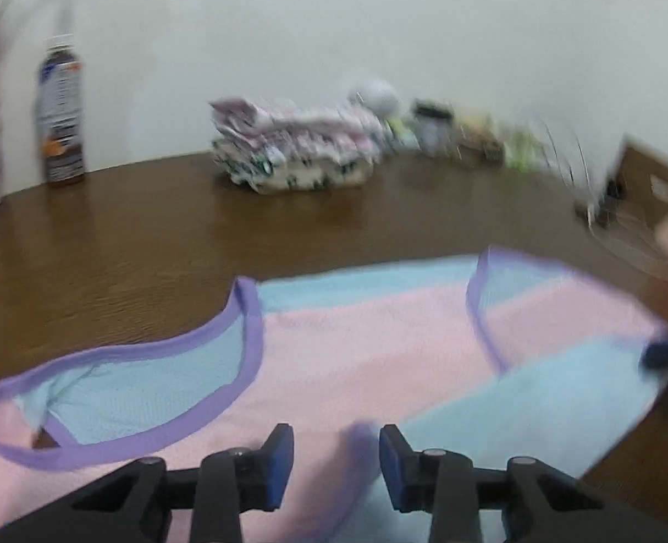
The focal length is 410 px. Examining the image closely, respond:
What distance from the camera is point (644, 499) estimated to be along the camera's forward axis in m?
0.164

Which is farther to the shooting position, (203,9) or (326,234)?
(203,9)

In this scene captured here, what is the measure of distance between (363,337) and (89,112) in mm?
522

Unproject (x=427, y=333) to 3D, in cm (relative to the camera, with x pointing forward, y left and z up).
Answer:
(27.2, -6.4, -4.1)

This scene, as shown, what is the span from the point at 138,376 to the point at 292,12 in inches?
24.69

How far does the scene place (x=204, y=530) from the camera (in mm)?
60

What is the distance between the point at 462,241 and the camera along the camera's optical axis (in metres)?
0.428

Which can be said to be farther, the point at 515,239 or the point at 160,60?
the point at 160,60

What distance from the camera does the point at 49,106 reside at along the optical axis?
39.9 centimetres

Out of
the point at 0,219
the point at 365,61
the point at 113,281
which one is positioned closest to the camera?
the point at 113,281

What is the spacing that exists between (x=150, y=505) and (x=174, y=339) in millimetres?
173

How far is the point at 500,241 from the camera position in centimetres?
44.7

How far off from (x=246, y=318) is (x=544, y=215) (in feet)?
1.719

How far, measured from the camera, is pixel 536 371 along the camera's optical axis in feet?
0.812

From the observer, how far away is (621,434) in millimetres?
206

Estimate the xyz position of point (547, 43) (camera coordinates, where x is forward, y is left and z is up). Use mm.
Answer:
(914, -586, 675)

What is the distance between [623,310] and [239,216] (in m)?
0.414

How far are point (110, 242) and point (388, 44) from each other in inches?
25.15

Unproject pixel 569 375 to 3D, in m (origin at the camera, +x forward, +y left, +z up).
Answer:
(0.250, -0.169, -0.068)

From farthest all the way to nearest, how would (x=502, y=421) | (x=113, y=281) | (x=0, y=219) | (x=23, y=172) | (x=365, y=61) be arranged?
(x=365, y=61), (x=23, y=172), (x=0, y=219), (x=113, y=281), (x=502, y=421)

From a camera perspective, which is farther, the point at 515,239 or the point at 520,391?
the point at 515,239

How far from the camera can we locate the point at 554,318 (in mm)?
317

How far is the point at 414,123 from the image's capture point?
0.798 metres
